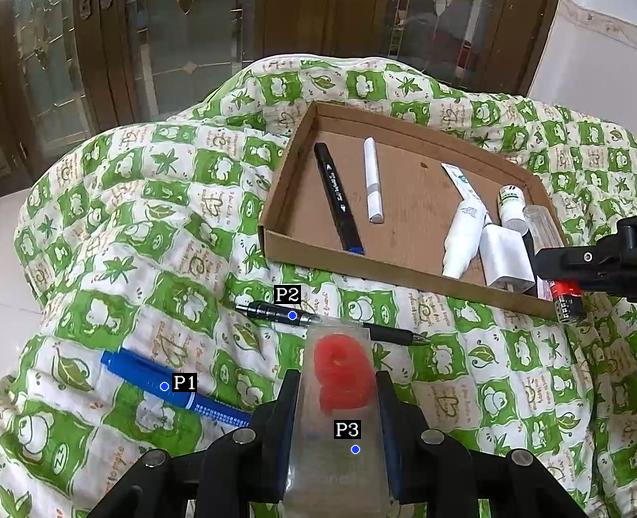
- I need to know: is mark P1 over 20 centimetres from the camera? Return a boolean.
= False
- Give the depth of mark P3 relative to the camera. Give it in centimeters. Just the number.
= 8.0
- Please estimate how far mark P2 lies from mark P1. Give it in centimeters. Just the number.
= 10.7
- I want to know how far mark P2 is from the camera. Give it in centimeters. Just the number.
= 20.9
